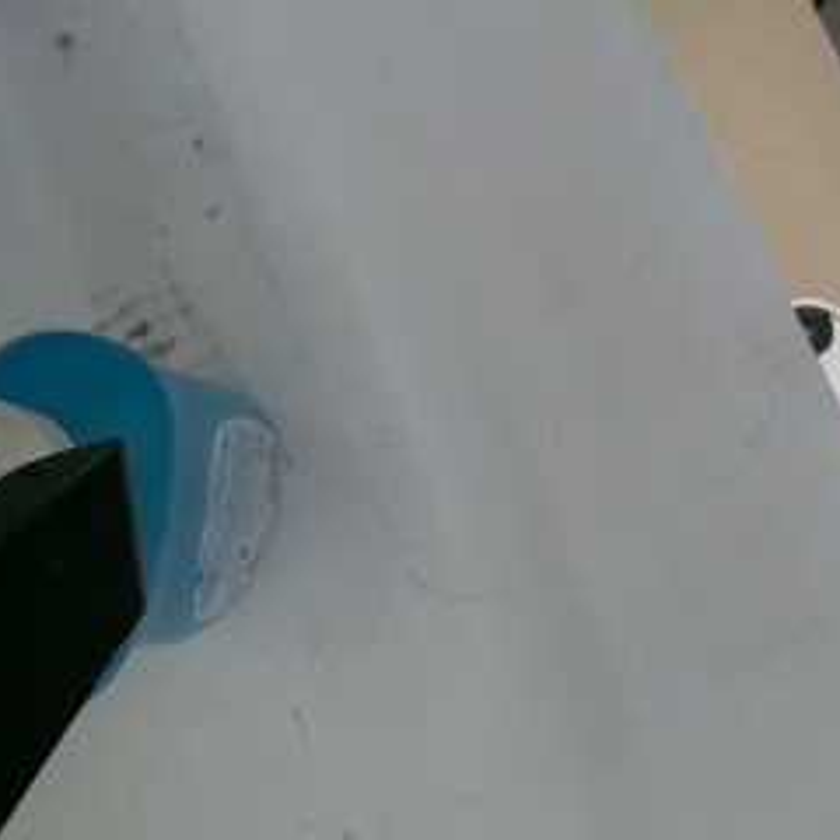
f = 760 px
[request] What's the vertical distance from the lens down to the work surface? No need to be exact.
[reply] About 320 millimetres
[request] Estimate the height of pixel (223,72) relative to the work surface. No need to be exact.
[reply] About 0 millimetres
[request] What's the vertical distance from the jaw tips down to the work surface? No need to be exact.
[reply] About 208 millimetres
